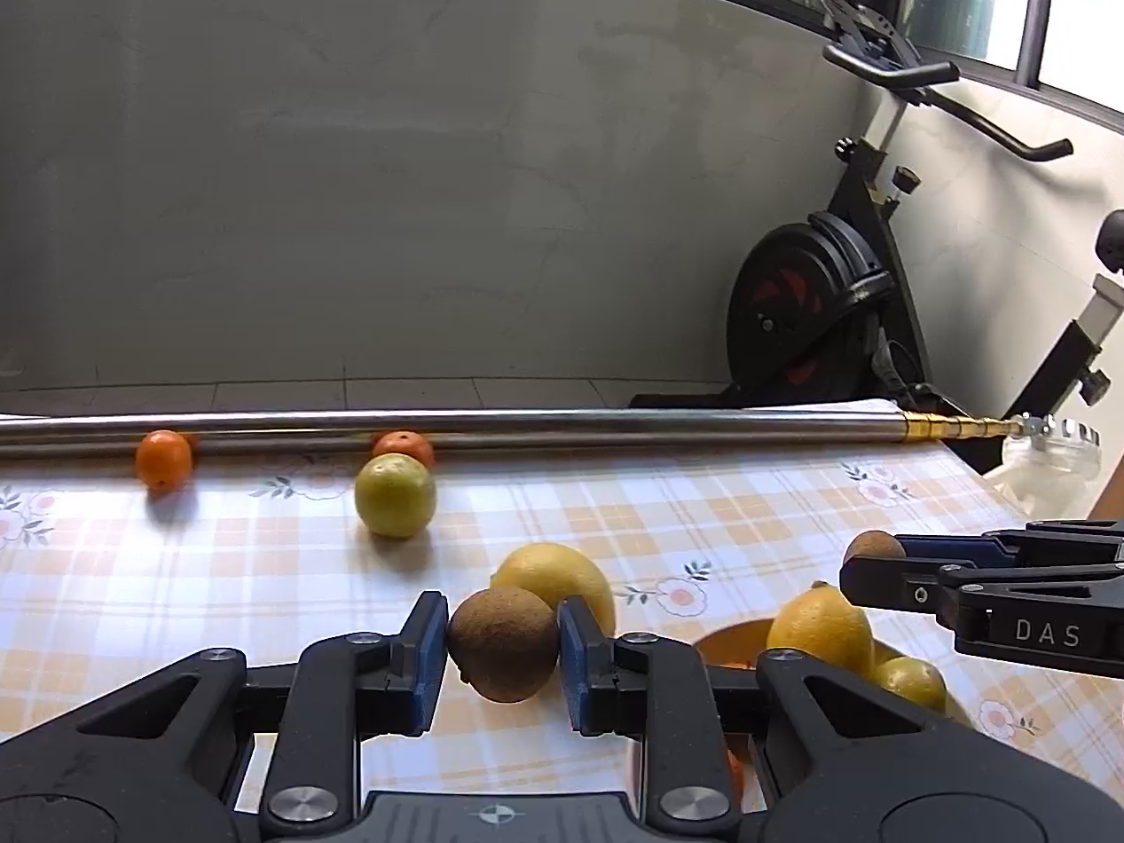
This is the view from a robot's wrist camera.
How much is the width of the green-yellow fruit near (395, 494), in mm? 45 mm
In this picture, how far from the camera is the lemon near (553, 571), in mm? 293 mm
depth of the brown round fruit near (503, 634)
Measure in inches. 5.2 in
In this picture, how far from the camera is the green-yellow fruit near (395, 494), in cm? 35.7 cm
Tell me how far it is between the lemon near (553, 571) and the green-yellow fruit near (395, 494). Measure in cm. 10.7 cm
